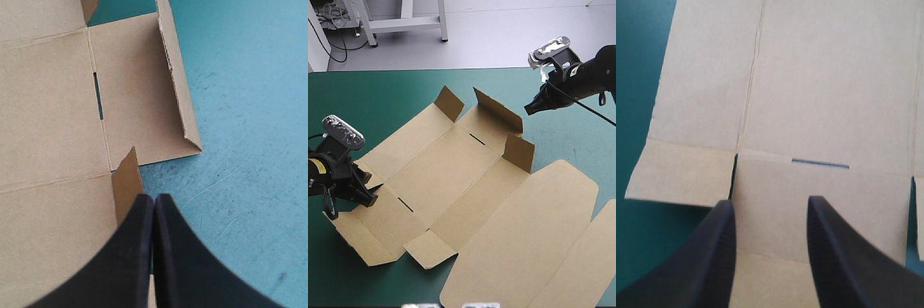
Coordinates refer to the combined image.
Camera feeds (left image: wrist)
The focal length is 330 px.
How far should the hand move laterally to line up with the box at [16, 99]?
Roughly 6.2 inches left for the box at [16, 99].
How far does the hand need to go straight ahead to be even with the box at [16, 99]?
10.9 inches more.
